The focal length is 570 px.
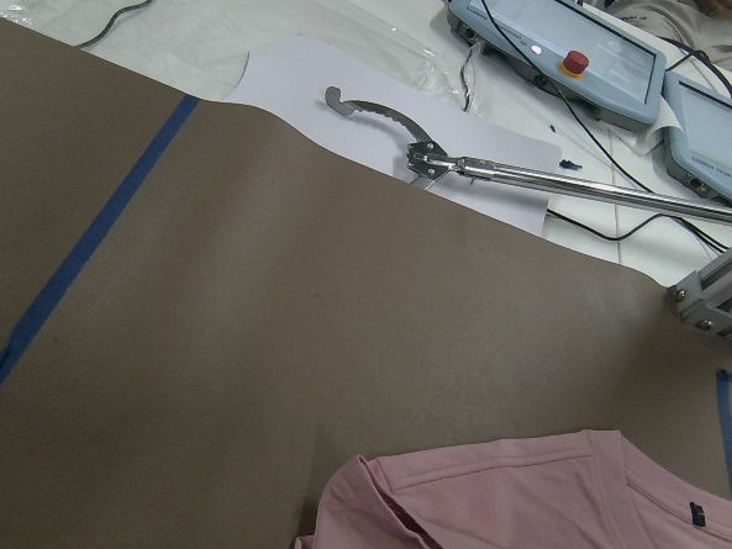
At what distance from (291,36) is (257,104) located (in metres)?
0.131

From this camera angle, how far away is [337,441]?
0.931ft

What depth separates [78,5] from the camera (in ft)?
1.849

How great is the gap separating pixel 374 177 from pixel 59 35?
354 millimetres

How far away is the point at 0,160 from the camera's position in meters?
0.315

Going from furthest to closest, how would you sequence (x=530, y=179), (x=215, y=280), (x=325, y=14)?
(x=325, y=14)
(x=530, y=179)
(x=215, y=280)

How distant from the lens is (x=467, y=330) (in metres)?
0.347

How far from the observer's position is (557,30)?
77.9 centimetres

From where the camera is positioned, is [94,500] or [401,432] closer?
[94,500]

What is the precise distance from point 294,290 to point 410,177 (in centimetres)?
27.2

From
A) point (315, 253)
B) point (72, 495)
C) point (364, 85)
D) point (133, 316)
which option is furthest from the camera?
point (364, 85)

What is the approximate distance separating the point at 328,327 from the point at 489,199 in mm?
310

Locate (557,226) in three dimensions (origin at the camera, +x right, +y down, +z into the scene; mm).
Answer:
(200, -50, 596)

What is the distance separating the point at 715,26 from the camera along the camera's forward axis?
1506 mm

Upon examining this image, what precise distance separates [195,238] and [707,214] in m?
0.567

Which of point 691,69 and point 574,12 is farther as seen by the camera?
point 691,69

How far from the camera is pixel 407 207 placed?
39.0cm

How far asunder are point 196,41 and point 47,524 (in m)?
0.495

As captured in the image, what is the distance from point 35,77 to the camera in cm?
35.5

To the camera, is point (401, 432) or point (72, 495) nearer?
point (72, 495)

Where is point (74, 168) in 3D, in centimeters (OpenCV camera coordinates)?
(-16.4, -6.0, 32.7)

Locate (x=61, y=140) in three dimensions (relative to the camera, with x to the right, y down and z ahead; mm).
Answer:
(-176, -78, 335)

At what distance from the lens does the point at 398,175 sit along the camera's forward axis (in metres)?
0.558
